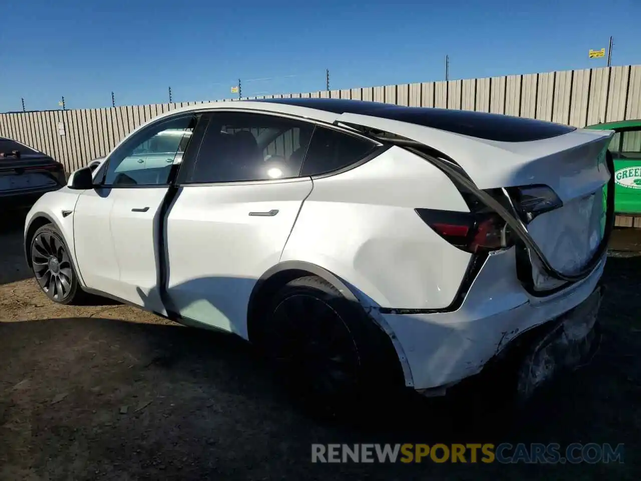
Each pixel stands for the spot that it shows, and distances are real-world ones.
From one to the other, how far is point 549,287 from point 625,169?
5295 mm

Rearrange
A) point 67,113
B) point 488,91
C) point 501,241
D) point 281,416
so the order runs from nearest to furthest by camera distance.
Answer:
point 501,241 → point 281,416 → point 488,91 → point 67,113

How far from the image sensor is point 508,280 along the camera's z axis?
1945 millimetres

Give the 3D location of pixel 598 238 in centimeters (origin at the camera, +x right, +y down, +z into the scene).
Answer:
(135, -1, 238)

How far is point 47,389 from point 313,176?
200cm

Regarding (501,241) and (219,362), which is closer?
(501,241)

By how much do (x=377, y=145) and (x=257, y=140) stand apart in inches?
32.6

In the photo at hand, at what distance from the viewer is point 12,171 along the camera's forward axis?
7.08 metres

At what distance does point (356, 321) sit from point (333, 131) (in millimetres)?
934

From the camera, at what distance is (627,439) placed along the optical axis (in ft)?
7.61

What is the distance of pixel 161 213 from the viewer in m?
2.99

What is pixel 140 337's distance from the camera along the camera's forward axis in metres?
3.55

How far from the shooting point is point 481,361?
1.98 meters

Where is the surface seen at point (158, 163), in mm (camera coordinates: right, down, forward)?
(-1084, -518, 3293)

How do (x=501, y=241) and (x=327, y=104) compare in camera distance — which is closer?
(x=501, y=241)

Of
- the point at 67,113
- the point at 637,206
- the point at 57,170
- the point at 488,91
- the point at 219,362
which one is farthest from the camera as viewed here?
the point at 67,113

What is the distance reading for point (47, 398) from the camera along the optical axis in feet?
9.05

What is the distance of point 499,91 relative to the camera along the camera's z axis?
9195mm

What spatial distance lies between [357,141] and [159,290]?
1639 mm

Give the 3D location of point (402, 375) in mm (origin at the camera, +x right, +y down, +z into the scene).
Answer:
(349, 575, 2096)

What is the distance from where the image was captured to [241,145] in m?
2.81

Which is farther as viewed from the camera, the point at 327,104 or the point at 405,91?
the point at 405,91

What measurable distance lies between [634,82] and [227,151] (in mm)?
8057
